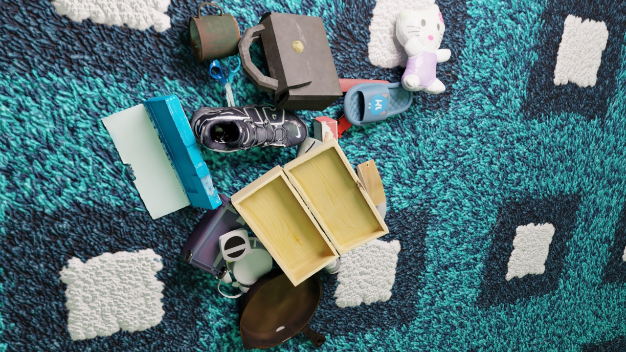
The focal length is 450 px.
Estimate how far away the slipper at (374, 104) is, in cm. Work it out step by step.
Edge pixels: (343, 109), (412, 91)
Real span across the view: about 17.1 cm
Span in the image = sqrt((412 - 343)^2 + (109 - 91)^2) = 71 px
Depth = focal length * real span / span in the image = 450 * 17.1 / 71 = 108.4 cm
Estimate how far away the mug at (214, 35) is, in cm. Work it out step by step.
Edge pixels: (208, 2), (208, 60)
Real span across the view: about 11.3 cm
Span in the image = 60 - 2 = 58 px
Depth = focal length * real span / span in the image = 450 * 11.3 / 58 = 87.7 cm
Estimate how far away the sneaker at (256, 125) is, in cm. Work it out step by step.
Edge pixels: (192, 131), (305, 124)
Real span across the view: about 23.1 cm
Span in the image = sqrt((305 - 192)^2 + (131 - 124)^2) = 113 px
Depth = focal length * real span / span in the image = 450 * 23.1 / 113 = 92.0 cm
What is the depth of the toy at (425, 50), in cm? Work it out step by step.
Edge pixels: (419, 10), (429, 93)
Real span across the view: about 20.3 cm
Span in the image = sqrt((429 - 419)^2 + (93 - 10)^2) = 84 px
Depth = focal length * real span / span in the image = 450 * 20.3 / 84 = 108.8 cm
